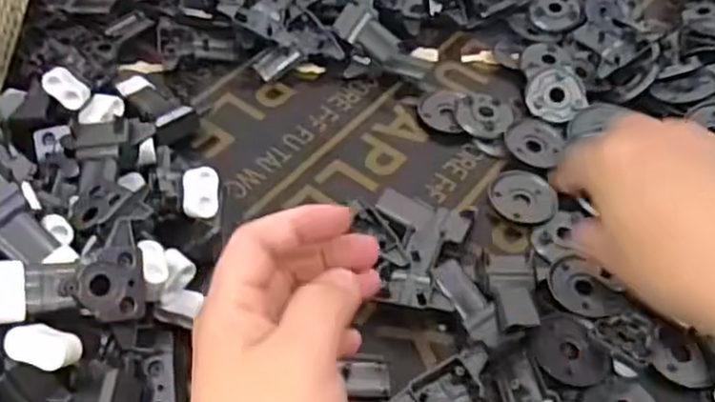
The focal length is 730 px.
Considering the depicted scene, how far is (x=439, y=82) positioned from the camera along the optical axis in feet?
1.767

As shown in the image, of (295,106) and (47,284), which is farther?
(295,106)

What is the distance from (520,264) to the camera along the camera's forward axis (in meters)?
0.420

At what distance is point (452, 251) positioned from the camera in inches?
16.88

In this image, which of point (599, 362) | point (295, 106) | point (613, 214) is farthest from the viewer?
point (295, 106)

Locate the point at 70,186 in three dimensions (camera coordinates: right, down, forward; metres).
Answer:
(-0.162, -0.008, 0.412)

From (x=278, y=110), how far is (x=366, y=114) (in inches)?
2.44

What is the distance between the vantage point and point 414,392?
0.364m

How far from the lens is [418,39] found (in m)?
0.565

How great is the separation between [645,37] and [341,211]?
32.2 centimetres

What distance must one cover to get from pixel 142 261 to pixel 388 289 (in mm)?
136

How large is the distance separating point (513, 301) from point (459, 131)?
0.147m

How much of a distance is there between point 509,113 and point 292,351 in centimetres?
30.3

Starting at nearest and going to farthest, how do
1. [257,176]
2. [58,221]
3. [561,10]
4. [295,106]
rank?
1. [58,221]
2. [257,176]
3. [295,106]
4. [561,10]

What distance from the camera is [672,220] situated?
0.287 meters

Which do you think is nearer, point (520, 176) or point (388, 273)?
point (388, 273)

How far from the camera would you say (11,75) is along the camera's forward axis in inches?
19.51

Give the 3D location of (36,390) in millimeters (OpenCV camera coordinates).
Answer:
(-143, 84, 324)

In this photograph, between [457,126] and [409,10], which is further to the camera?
[409,10]

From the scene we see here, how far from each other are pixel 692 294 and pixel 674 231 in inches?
0.98

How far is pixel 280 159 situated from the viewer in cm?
48.2

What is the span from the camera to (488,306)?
403 millimetres

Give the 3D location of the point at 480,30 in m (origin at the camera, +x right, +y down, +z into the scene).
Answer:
(0.097, -0.136, 0.579)
